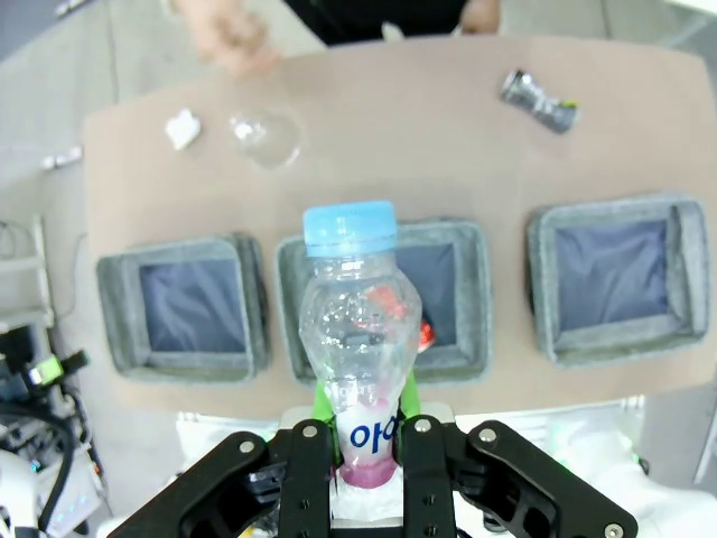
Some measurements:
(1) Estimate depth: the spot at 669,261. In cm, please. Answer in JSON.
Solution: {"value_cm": 51.8}
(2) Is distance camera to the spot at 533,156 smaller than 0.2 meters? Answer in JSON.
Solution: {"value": false}
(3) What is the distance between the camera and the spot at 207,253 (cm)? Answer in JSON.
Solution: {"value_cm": 64.5}
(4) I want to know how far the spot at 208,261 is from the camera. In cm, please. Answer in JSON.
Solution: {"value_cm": 65.1}
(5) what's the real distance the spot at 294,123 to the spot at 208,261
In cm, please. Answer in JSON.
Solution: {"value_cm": 26.3}
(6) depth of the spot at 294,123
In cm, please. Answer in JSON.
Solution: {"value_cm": 60.4}
